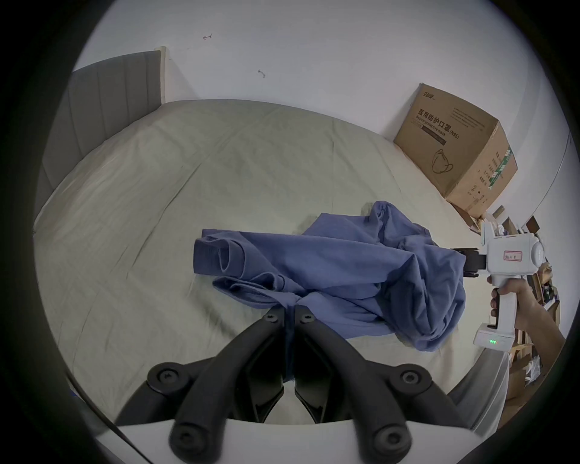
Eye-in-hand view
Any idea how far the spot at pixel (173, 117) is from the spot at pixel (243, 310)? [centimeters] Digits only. 72.2
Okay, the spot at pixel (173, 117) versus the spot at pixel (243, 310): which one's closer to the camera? spot at pixel (243, 310)
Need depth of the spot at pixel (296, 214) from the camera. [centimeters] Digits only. 26.8
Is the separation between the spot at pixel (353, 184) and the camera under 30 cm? no
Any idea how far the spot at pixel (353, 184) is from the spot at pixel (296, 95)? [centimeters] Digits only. 76.1
